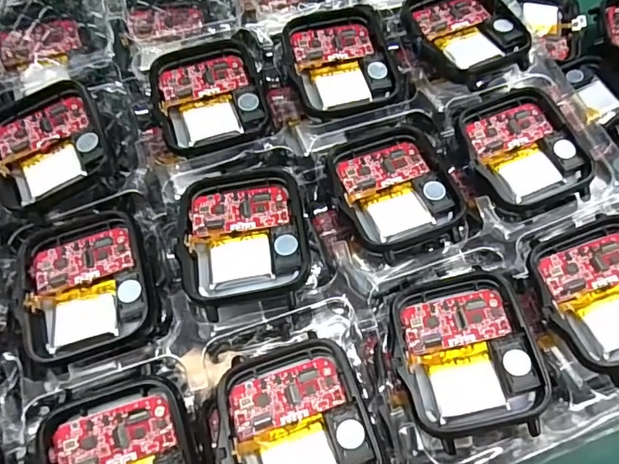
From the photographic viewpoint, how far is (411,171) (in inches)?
6.58

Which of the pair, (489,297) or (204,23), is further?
(204,23)

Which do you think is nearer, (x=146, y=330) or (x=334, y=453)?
(x=334, y=453)

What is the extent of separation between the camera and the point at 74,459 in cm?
13.2

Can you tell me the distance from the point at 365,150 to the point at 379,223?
0.095 ft

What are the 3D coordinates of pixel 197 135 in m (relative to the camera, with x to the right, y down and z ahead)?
(-0.038, -0.033, 0.176)

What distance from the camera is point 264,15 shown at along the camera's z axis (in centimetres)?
20.1

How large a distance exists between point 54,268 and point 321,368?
0.293ft

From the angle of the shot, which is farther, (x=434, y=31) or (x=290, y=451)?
(x=434, y=31)

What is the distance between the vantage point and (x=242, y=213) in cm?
15.8

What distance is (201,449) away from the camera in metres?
0.13

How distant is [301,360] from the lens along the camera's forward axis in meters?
0.14

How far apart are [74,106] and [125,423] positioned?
4.26 inches

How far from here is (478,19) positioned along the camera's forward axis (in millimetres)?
187

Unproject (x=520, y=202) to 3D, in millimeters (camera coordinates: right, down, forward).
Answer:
(71, -10, 161)

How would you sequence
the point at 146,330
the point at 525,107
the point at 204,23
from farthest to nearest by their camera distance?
the point at 204,23
the point at 525,107
the point at 146,330

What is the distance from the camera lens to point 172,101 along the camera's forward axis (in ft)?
0.59

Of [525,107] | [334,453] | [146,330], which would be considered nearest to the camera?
[334,453]

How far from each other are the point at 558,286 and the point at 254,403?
0.313 feet

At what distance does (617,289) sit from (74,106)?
0.609 feet

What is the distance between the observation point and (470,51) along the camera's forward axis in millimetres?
180

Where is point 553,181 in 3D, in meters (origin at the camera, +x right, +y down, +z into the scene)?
(0.083, -0.017, 0.163)

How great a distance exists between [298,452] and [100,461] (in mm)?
52
